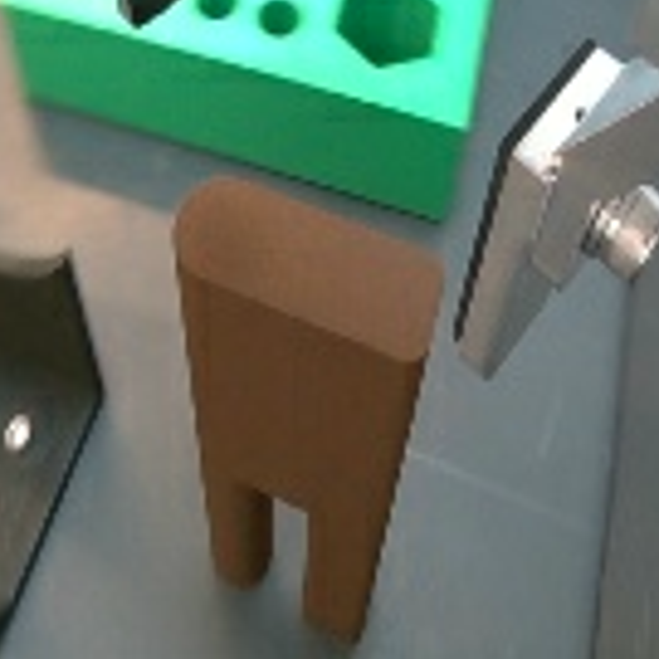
How far away does the spot at pixel <314, 226> sit from the point where this was shot (mm)? Answer: 177 millimetres
From the camera, how far is the spot at pixel <397, 17> (mm)? Answer: 389 millimetres
Has the spot at pixel <646, 641> got more than 600 millimetres of space between it and the camera? Answer: nope
Camera-to-spot at pixel <285, 236> range (mm)? Answer: 175 millimetres
